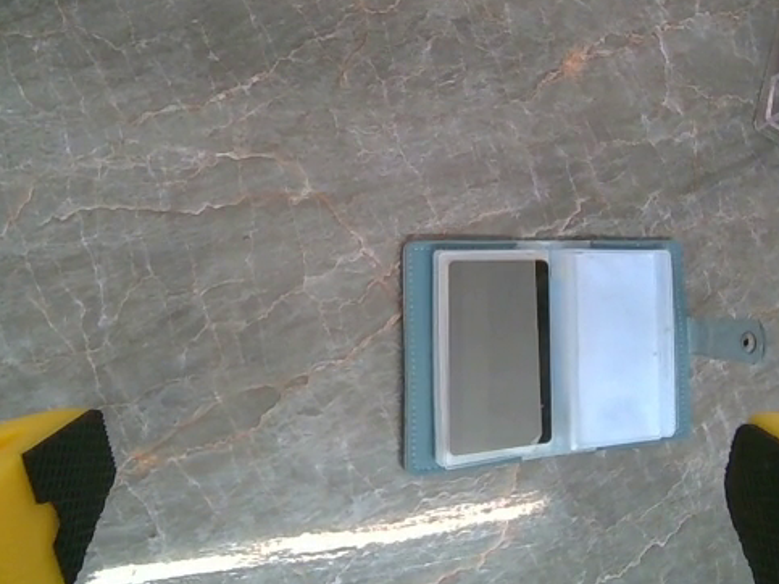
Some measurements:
tcp to the open teal folding card holder at 613,350 along the approach axis, how far
[inches] A rough figure will do. Answer in a sentence.
To be level with the open teal folding card holder at 613,350, the gripper must still advance 7 inches.
Is the open teal folding card holder at 613,350 left or right of the gripper, and by how much? [inches] A rough figure will do. Answer in a sentence.
The left-right offset of the open teal folding card holder at 613,350 with respect to the end effector is 4 inches to the right.
